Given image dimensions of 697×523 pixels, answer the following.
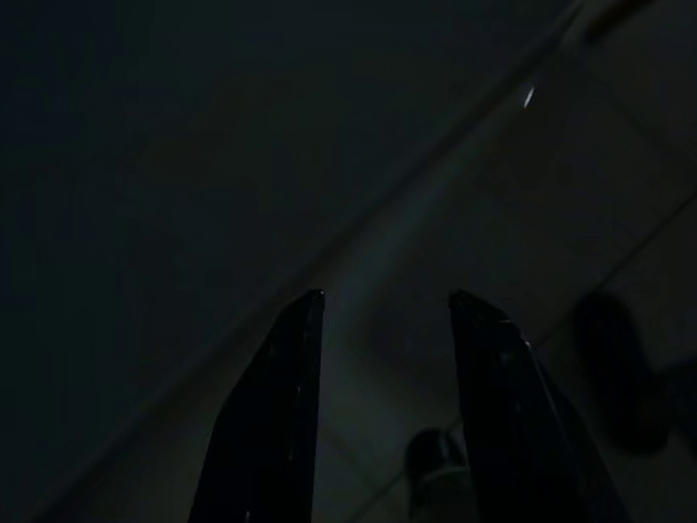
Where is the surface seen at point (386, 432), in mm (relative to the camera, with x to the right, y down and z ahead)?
(47, 211, 612)

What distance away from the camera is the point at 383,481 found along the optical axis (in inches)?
23.86

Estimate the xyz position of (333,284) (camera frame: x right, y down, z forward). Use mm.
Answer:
(-19, 29, 634)

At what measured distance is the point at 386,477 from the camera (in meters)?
0.606

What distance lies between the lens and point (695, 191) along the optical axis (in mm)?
618

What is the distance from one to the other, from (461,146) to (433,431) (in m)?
0.364

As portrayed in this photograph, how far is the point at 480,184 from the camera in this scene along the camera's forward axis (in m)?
0.635

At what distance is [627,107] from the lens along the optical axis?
63.2 centimetres

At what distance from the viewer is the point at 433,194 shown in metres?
0.638

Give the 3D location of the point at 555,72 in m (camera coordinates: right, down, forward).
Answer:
(0.274, -0.250, 0.641)

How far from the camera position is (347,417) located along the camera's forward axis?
61.6 centimetres

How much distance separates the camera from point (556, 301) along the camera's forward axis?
0.615 m

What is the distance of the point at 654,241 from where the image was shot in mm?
615

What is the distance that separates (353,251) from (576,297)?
0.286m

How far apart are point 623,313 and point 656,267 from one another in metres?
0.075

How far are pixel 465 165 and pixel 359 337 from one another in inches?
10.24
